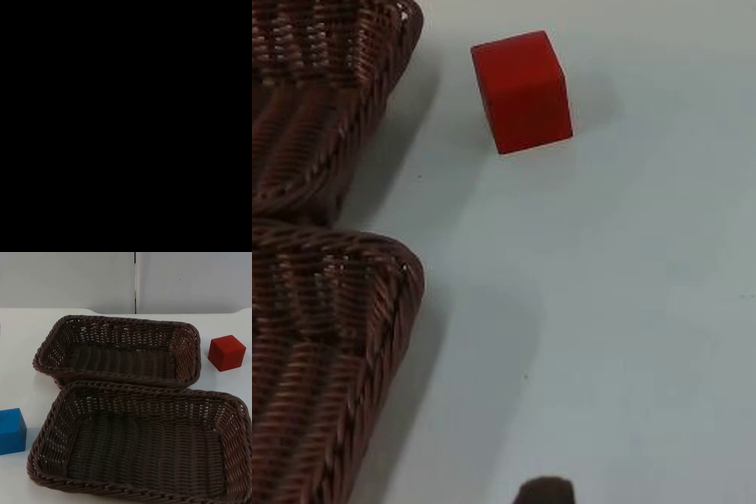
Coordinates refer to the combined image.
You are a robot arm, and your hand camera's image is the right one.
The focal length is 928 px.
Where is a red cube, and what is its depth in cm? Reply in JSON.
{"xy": [521, 92], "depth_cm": 55.3}
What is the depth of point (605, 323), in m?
0.49
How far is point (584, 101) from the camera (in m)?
0.61
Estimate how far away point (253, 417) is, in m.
0.45
